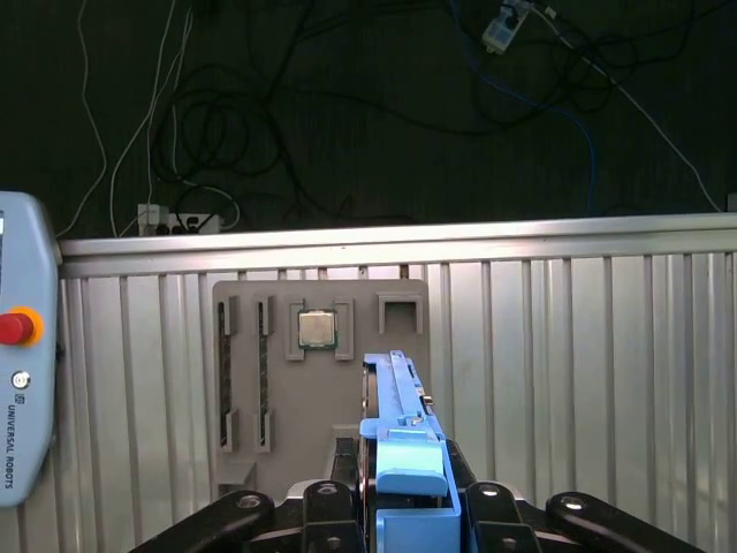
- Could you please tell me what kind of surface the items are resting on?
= They are on a ribbed, silver-coloured metal table.
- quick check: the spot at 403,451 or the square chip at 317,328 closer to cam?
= spot at 403,451
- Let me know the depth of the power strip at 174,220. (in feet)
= 4.2
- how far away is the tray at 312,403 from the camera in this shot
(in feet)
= 1.5
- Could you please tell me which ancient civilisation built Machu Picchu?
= The Inca
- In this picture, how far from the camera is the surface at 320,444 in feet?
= 1.5
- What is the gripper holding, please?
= A light blue plastic part
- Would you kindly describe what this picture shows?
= A robot gripper holds a light blue part above a ribbed metal table with a grey tray of computer components, beside a control pendant with a red button and with loose cables on the dark floor beyond.
